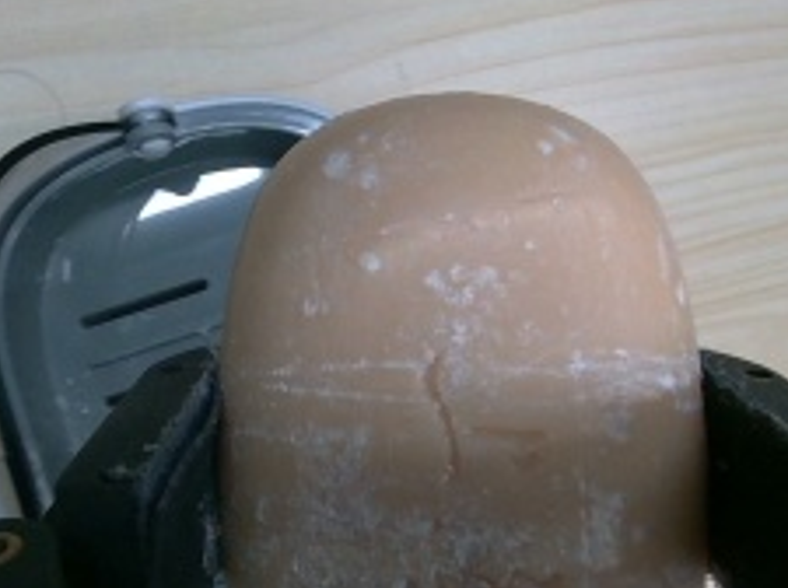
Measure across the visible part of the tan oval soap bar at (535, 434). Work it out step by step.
True size: about 5.4 cm
Edges: (225, 434), (702, 434)
Size in the image = 702 - 225 = 477 px
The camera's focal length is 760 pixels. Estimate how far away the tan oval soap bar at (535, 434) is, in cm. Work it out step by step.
Distance from the camera = focal length * true size / size in the image = 760 * 5.4 / 477 = 8.6 cm
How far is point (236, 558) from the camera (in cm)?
8.5
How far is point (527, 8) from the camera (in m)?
0.224
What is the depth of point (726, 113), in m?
0.242
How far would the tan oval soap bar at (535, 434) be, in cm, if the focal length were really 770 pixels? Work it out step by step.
Distance from the camera = focal length * true size / size in the image = 770 * 5.4 / 477 = 8.7 cm
